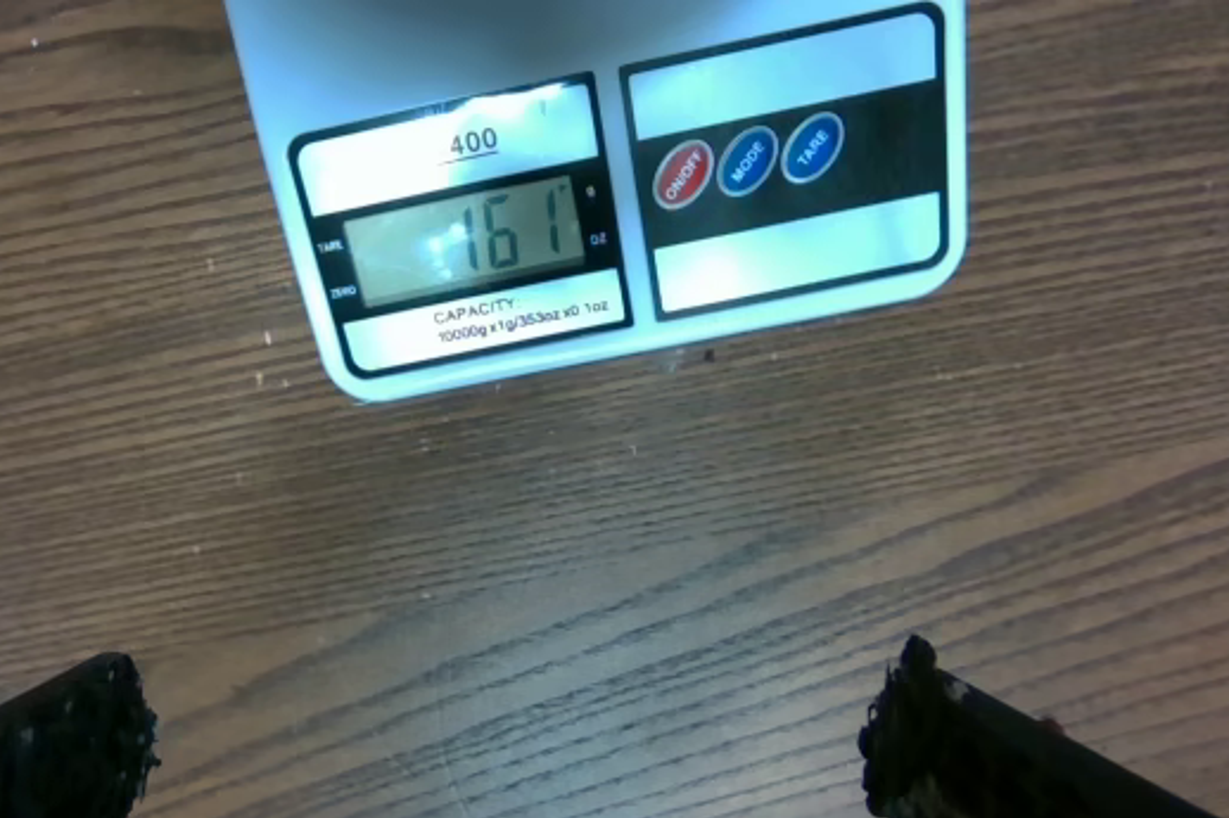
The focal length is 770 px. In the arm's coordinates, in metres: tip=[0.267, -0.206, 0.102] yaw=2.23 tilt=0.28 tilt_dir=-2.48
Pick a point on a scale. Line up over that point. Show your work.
Scale: pixel (594, 48)
Where the gripper would land: (526, 482)
Gap right in the image ≈ 0.014 m
Gap up in the image ≈ 0.101 m
Image right, in the arm's axes = (cos(yaw), sin(yaw)) = (cos(2.23), sin(2.23)) = (-0.612, 0.790)
Image up, in the arm's axes = (-sin(yaw), cos(yaw)) = (-0.790, -0.612)
Move = gap right · image right + gap up · image up = 0.014 · (-0.612, 0.790) + 0.101 · (-0.790, -0.612) = (-0.088, -0.051) m
Target = tip + move = (0.267, -0.206) + (-0.088, -0.051) = (0.179, -0.257) m
Length of the move = √((-0.088)² + (-0.051)²) = 0.102 m
Already lined up (within 0.02 m)? 0.102 ≥ 0.02, so no
